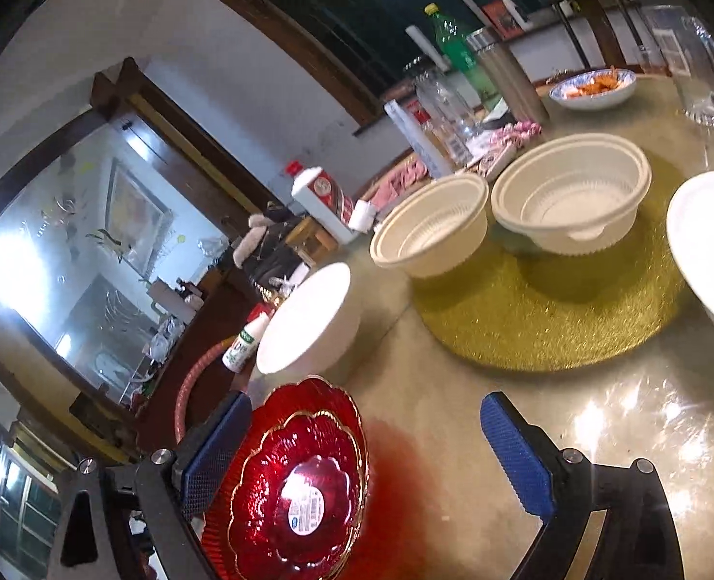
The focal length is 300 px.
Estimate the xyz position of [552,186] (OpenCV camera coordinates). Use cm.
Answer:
(19.0, -10.6, 23.5)

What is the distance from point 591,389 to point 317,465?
0.22 metres

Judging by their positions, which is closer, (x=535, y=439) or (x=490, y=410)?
(x=535, y=439)

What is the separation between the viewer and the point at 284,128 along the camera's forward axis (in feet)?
5.46

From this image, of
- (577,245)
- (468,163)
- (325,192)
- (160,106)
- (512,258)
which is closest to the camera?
(577,245)

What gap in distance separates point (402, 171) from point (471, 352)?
0.43m

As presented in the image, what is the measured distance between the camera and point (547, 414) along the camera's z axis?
15.7 centimetres

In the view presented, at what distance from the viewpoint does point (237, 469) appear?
235 millimetres

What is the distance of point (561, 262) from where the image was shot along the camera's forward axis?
0.664 ft

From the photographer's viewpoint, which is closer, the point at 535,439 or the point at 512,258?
the point at 535,439

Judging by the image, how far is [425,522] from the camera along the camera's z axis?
0.518 feet

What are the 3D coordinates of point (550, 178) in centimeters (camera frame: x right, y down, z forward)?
(18.9, -11.4, 23.3)

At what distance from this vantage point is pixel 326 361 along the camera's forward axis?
0.962 feet

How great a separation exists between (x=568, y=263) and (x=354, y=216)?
0.37 metres

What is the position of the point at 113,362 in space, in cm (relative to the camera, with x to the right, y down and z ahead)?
(-109.8, 30.1, 97.5)

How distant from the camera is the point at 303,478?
0.717 feet

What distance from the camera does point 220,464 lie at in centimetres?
7.8

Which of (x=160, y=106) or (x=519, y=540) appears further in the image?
(x=160, y=106)

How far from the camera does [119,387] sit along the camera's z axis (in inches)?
37.68

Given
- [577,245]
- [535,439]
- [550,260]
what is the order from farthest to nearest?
[550,260] > [577,245] > [535,439]

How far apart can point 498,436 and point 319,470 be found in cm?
17.9

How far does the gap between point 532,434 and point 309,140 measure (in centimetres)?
191.5

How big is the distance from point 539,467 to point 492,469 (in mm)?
126
